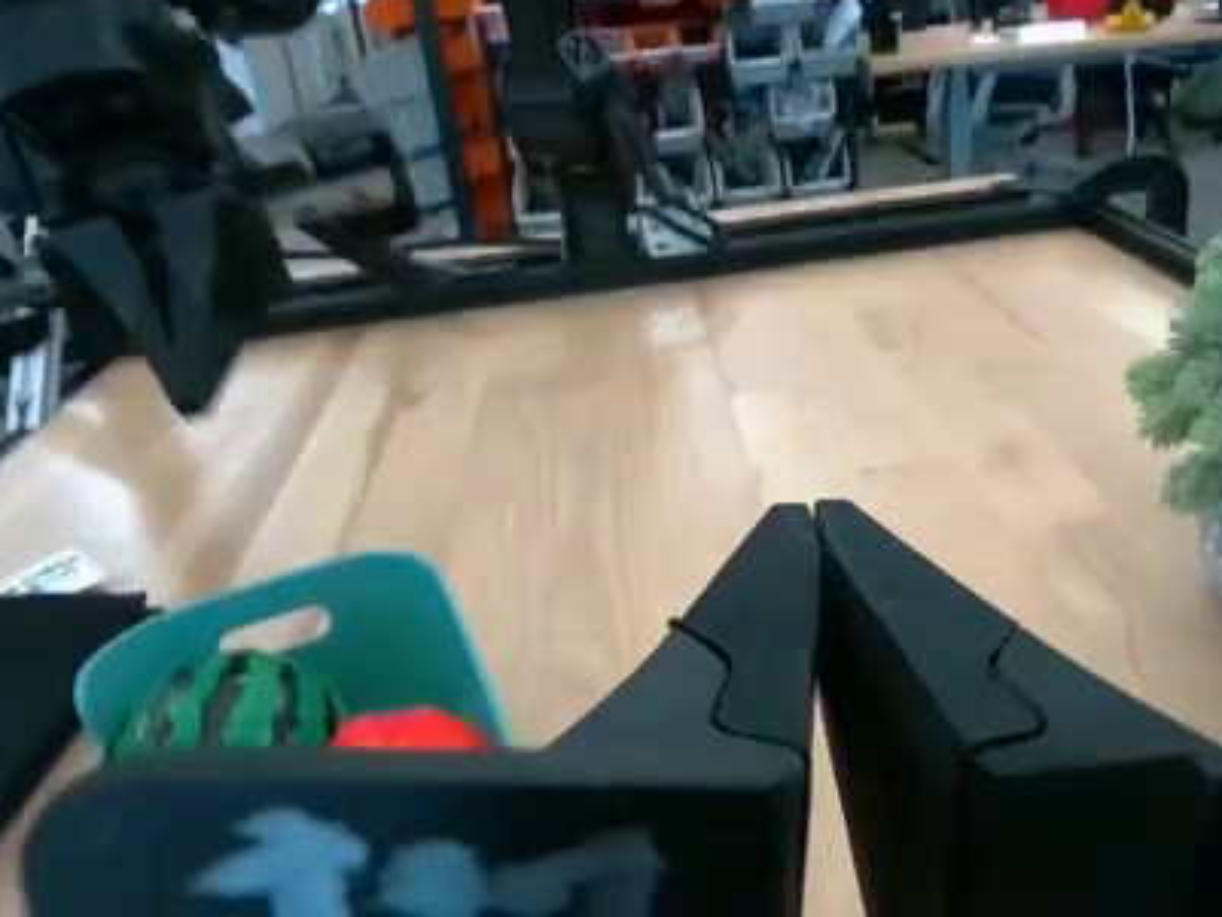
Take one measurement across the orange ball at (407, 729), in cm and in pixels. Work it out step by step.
Physical size: about 3.4 cm
Endpoints: (336, 729), (476, 729)
Size in pixels = 476 - 336 = 140 px
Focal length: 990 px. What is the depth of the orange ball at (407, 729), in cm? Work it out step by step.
Depth = focal length * physical size / size in pixels = 990 * 3.4 / 140 = 24.0 cm
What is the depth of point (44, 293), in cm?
36.0
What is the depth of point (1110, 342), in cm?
54.7
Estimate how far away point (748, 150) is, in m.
2.271
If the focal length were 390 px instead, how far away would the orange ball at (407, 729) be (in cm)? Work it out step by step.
Depth = focal length * physical size / size in pixels = 390 * 3.4 / 140 = 9.5 cm
